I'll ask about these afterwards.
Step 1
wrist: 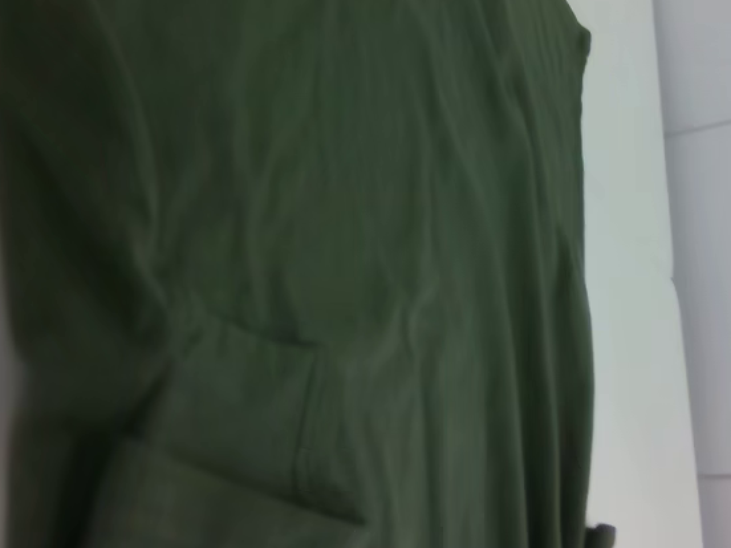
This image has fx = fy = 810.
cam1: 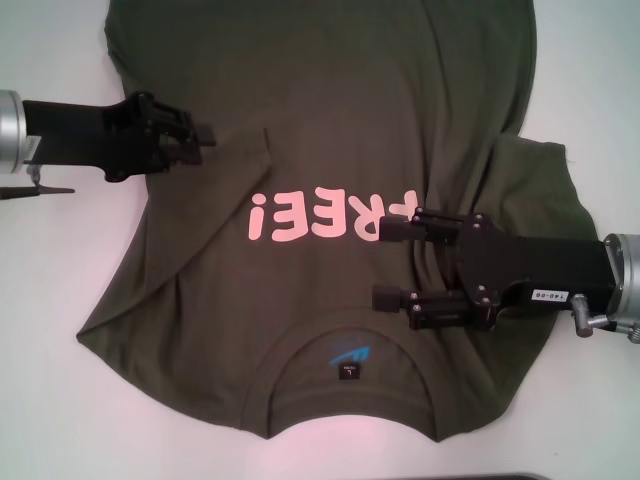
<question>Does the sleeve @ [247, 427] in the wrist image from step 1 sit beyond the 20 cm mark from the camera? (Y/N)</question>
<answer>Y</answer>
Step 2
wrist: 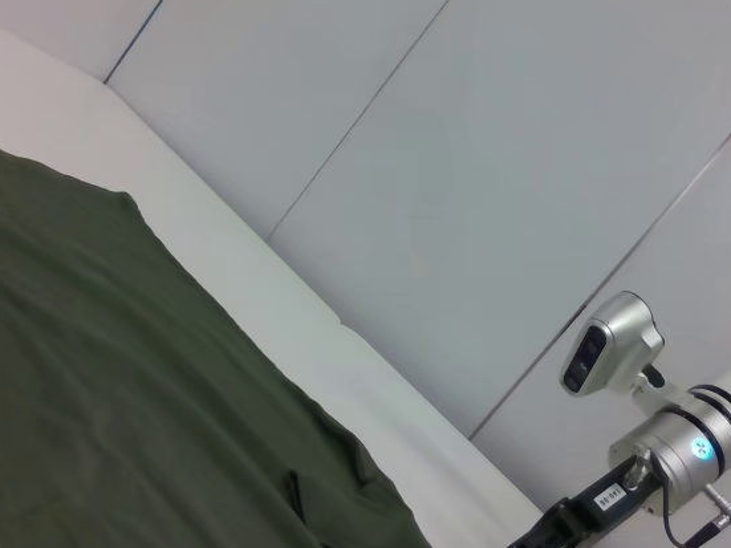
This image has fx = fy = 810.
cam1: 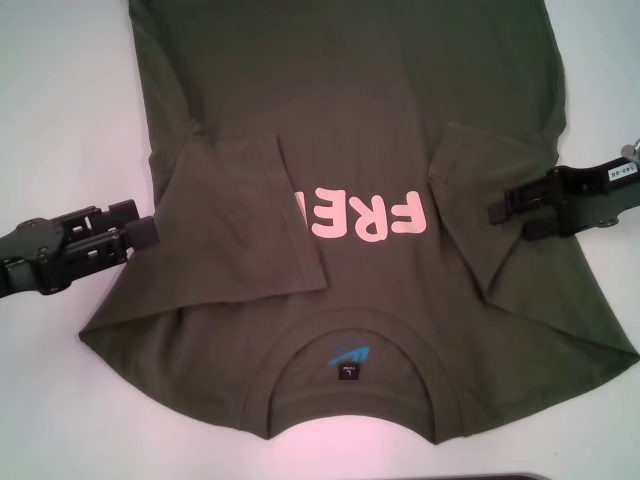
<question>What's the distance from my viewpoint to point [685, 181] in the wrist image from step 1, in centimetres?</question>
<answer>approximately 89.4 cm</answer>
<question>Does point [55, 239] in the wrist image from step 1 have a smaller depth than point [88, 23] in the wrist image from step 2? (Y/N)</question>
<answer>Y</answer>
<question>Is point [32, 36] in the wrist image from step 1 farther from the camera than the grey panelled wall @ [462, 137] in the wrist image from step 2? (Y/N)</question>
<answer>N</answer>
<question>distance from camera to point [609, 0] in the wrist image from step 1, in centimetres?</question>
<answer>approximately 77.4 cm</answer>
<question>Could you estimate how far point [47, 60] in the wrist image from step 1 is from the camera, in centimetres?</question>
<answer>approximately 19.9 cm</answer>
